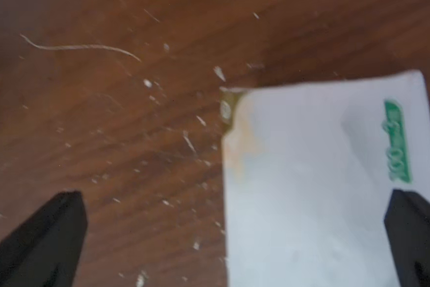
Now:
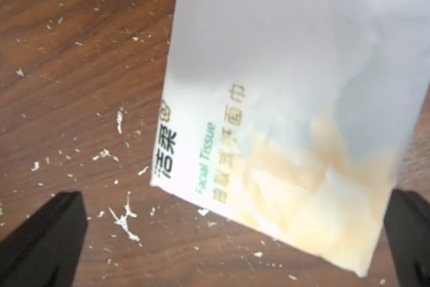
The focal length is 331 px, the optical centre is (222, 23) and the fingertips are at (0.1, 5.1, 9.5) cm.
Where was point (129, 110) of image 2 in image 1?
[150, 275]
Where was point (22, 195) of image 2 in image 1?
out of view
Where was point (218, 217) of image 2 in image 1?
out of view
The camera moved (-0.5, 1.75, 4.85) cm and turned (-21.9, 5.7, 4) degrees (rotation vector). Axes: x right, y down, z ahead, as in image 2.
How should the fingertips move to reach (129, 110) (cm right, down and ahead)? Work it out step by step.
Match in image 1: (150, 275)
Lens distortion: small, but non-square pixels can throw off triangulation
Depth by eye ≈ 20.1 cm
Right of the camera ≈ -5.7 cm
Down from the camera ≈ 4.9 cm
Offset = (right, down, depth) − fingertips = (-5.7, 4.9, 20.1) − (0.1, 5.1, 9.5) = (-5.8, -0.2, 10.6) cm
Would closing now pinch that exact spot? no
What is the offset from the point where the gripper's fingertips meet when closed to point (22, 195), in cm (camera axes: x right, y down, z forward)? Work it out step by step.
Match in image 1: out of view, so can't triangulate
Depth by eye ≈ 24.7 cm
Right of the camera ≈ -15.1 cm
Down from the camera ≈ 12.0 cm
Offset = (right, down, depth) − fingertips = (-15.1, 12.0, 24.7) − (0.1, 5.1, 9.5) = (-15.2, 6.9, 15.2) cm
Would closing now pinch that exact spot? no
